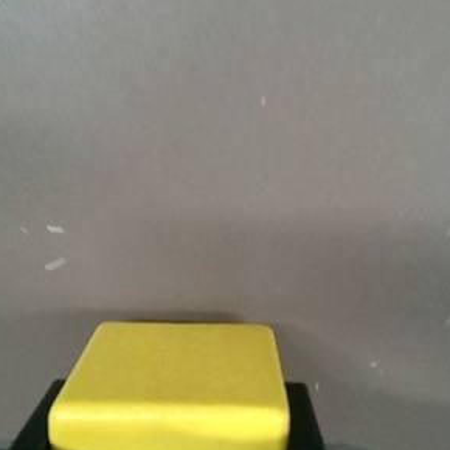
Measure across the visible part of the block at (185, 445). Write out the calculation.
Actual span ≈ 4.9 cm
Edge pixels: (51, 445), (286, 445)
Span in pixels = 286 - 51 = 235 px
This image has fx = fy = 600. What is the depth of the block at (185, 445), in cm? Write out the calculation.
Distance = focal length * actual span / span in pixels = 600 * 4.9 / 235 = 12.5 cm
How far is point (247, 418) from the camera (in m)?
0.126
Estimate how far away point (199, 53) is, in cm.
17.0
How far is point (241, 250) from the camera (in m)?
0.179
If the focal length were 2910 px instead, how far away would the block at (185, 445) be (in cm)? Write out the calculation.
Distance = focal length * actual span / span in pixels = 2910 * 4.9 / 235 = 60.7 cm
